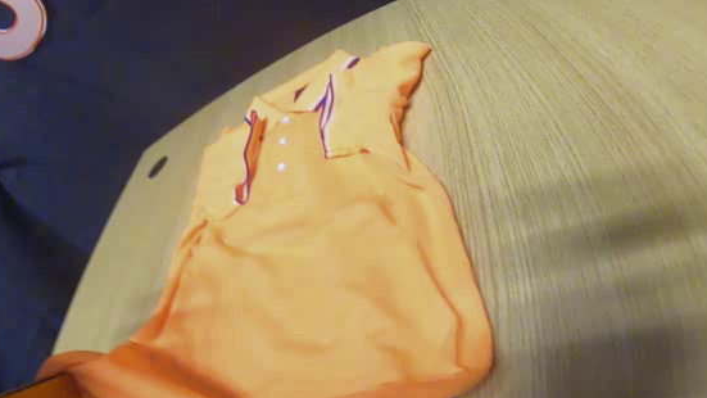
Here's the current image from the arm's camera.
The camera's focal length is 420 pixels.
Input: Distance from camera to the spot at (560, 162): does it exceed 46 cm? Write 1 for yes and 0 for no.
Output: 0
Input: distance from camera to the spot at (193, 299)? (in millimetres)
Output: That's 321 mm.
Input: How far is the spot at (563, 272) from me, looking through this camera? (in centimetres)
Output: About 18.4 cm.
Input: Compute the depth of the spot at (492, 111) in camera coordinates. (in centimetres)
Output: 29.2 cm or so.
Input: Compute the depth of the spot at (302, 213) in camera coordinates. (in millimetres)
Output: It's 318 mm away.
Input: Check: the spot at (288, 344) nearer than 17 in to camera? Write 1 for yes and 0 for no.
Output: 1
